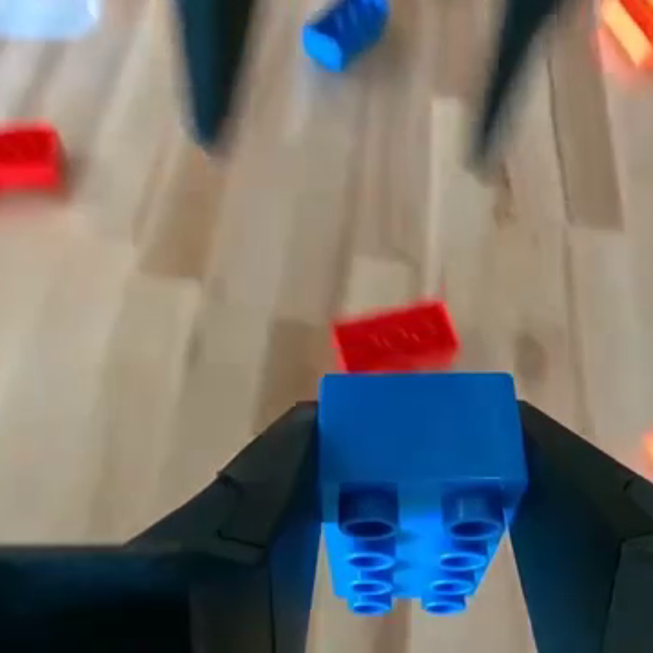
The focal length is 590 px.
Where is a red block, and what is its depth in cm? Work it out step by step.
Location: (396, 341)
Endpoints: (338, 351), (454, 331)
Size in pixels = √((454 − 338)² + (351 − 331)²) = 118 px
Real size ≈ 6.5 cm
Depth = focal length × real size / size in pixels = 590 × 6.5 / 118 = 32.5 cm
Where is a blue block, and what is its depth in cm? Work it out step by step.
Location: (419, 432)
Endpoints: (321, 494), (521, 494)
Size in pixels = 521 − 321 = 200 px
Real size ≈ 3.0 cm
Depth = focal length × real size / size in pixels = 590 × 3.0 / 200 = 8.8 cm
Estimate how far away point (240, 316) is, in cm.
34.2
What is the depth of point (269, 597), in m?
0.064
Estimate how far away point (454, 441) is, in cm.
8.9
